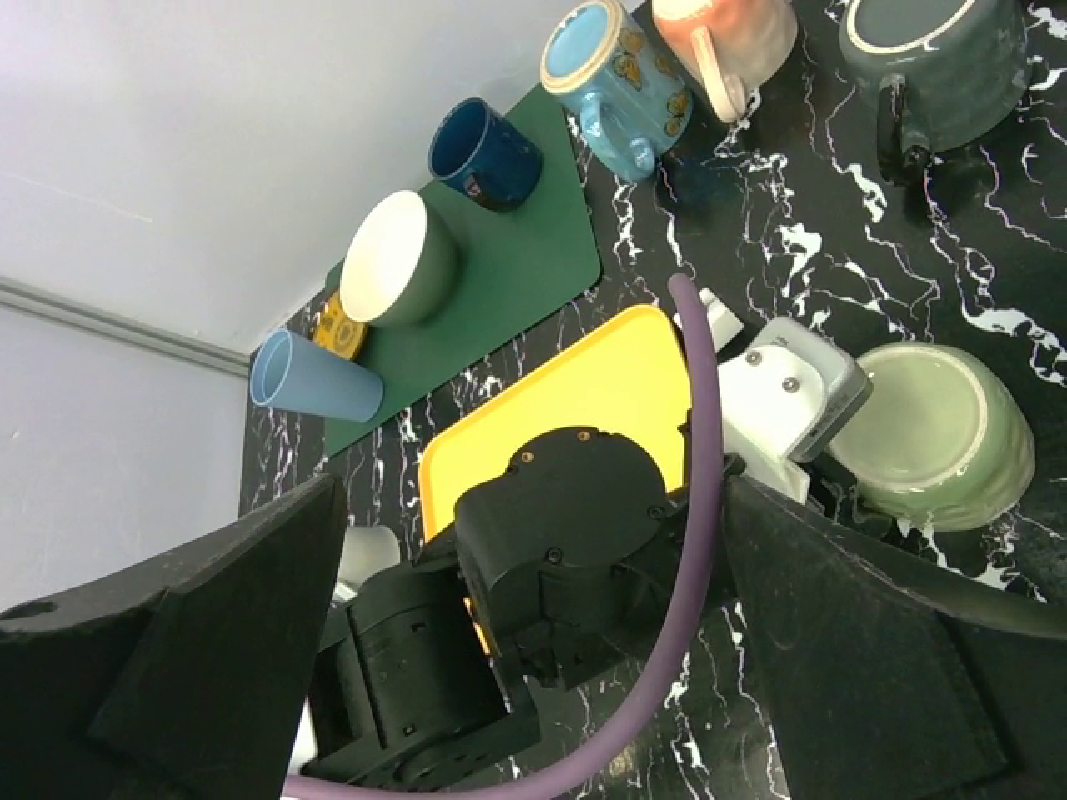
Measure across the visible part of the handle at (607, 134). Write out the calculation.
Real size ≈ 8.1 cm
Endpoints: (580, 108), (650, 175)
Size in the image = √((650 - 580)² + (175 - 108)²) = 97 px
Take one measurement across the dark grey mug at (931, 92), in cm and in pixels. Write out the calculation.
Real size ≈ 9.4 cm
Endpoints: (861, 92), (1022, 92)
Size in the image = 1022 - 861 = 161 px
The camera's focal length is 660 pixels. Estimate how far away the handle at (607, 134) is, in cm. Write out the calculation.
Distance from the camera = focal length × real size / size in the image = 660 × 8.1 / 97 = 55.1 cm
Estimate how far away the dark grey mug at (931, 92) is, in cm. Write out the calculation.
Distance from the camera = focal length × real size / size in the image = 660 × 9.4 / 161 = 38.5 cm
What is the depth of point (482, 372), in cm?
66.3
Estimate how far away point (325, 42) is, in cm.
65.5
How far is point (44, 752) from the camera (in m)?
0.061
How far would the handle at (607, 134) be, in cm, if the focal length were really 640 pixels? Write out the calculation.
Distance from the camera = focal length × real size / size in the image = 640 × 8.1 / 97 = 53.4 cm
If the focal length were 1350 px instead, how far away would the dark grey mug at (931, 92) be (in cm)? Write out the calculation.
Distance from the camera = focal length × real size / size in the image = 1350 × 9.4 / 161 = 78.8 cm
